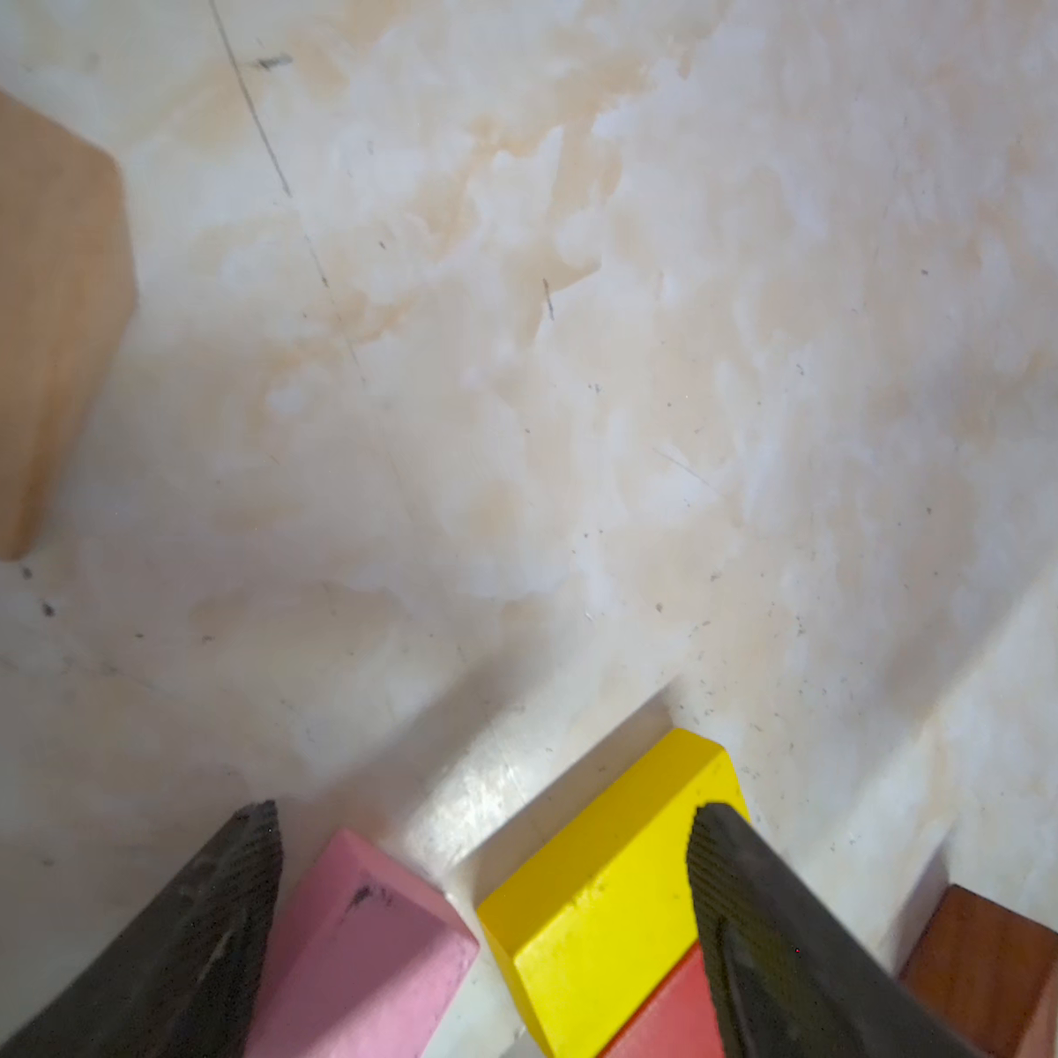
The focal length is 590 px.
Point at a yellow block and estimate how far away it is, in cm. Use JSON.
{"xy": [590, 927], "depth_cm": 11.1}
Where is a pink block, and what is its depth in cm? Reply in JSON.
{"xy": [373, 945], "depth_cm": 9.0}
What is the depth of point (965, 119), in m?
0.207
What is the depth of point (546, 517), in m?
0.123
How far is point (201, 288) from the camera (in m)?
0.092
